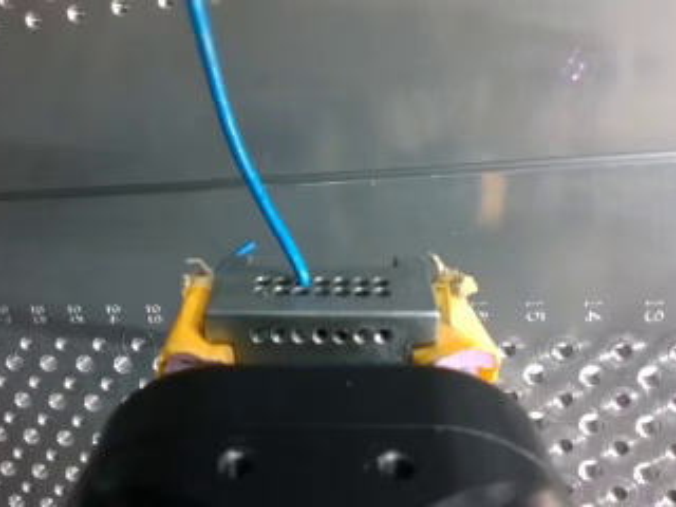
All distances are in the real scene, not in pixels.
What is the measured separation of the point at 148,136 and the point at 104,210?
43mm

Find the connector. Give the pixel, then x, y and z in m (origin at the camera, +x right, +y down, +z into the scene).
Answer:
[324,307], at (-0.003, 0.010, 0.118)

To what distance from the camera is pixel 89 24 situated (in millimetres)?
277

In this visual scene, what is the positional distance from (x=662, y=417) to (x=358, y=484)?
0.229 meters

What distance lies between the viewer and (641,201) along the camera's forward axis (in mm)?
242

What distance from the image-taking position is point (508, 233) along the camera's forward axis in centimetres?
25.7

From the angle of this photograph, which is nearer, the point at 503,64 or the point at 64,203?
the point at 503,64

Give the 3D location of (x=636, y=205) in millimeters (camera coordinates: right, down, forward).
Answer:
(112, -18, 242)

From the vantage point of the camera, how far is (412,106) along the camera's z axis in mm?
254

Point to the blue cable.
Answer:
[237, 138]

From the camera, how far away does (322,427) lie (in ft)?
0.259

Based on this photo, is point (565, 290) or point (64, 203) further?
point (64, 203)

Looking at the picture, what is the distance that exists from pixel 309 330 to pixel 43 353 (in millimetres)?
258

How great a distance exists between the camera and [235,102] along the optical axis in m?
0.270

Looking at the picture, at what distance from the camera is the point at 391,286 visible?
0.411 feet

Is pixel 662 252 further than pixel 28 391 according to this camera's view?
No

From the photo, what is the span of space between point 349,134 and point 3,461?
269 mm

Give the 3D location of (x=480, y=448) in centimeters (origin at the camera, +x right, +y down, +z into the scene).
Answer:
(1.7, 2.3, 7.6)

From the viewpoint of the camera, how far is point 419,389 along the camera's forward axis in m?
0.086
